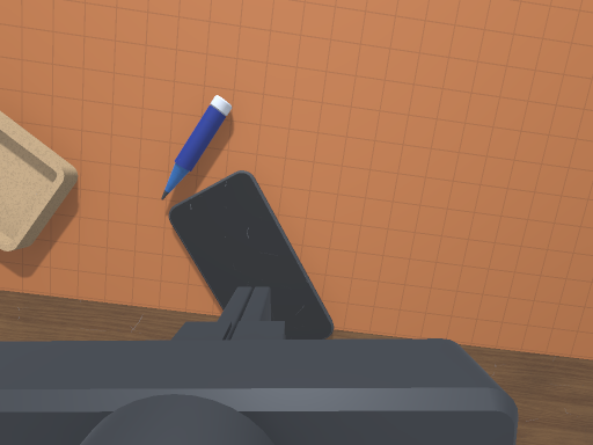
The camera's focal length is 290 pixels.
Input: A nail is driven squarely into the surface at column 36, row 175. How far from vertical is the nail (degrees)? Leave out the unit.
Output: 0
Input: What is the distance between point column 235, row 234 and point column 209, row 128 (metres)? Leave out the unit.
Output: 0.082
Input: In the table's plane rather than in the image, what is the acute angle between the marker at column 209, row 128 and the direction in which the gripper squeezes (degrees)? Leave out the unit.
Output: 54
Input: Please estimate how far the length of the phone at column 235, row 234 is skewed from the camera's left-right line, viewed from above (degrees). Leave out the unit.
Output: 62
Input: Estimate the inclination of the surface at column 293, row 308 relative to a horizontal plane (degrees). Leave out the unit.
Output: 0
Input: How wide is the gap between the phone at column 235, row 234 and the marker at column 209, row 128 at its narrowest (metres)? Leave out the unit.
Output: 0.009
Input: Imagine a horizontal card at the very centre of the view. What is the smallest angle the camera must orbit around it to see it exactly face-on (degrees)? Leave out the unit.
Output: 8
